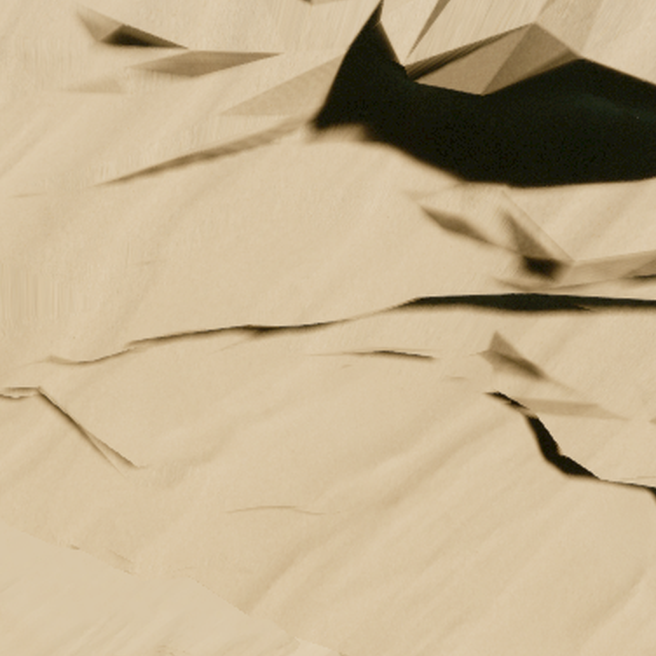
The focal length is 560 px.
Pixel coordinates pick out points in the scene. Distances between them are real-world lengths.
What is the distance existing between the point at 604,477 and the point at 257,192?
607 centimetres

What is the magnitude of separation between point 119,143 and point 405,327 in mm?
4114

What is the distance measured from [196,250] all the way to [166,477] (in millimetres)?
2665

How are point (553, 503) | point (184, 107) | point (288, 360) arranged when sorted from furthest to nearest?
1. point (553, 503)
2. point (288, 360)
3. point (184, 107)

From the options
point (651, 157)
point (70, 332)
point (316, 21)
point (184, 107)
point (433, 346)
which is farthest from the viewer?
point (433, 346)

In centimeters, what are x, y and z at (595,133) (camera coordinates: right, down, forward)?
(236, -178, 549)

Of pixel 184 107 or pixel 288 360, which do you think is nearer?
pixel 184 107

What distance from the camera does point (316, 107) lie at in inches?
218

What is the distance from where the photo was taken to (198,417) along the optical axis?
6588 millimetres

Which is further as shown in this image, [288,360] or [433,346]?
[433,346]

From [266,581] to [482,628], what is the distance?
10.0 feet

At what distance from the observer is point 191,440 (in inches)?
254

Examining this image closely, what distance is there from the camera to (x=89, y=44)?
5.21 meters

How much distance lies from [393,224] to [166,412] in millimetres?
3356

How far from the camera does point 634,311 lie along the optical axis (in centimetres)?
744

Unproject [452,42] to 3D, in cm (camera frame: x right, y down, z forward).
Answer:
(95, -227, 460)

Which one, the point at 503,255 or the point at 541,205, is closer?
the point at 541,205

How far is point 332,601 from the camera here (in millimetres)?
7182

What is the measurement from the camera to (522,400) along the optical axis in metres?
8.31

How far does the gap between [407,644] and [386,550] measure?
1.15 metres

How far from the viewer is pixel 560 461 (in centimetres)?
877

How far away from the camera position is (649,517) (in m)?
9.12

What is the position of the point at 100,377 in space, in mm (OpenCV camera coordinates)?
(-2682, 578, 6206)
